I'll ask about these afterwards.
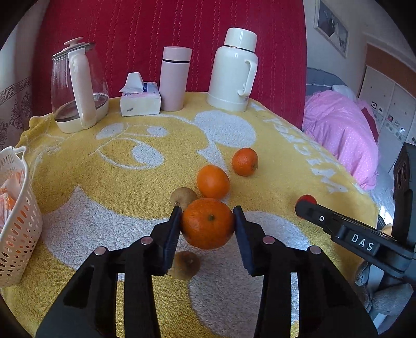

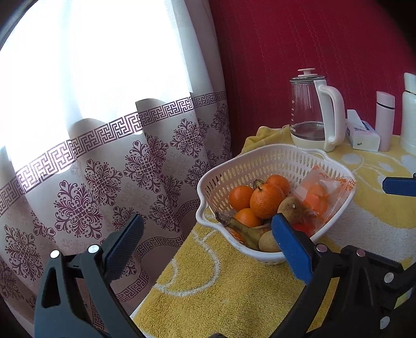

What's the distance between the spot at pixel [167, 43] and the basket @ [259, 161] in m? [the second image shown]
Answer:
0.634
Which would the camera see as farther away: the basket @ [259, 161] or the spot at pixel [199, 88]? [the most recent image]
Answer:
spot at pixel [199, 88]
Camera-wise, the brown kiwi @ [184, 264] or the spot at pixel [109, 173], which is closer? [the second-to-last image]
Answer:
brown kiwi @ [184, 264]
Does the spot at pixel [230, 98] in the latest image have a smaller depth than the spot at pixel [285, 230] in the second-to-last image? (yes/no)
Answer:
no
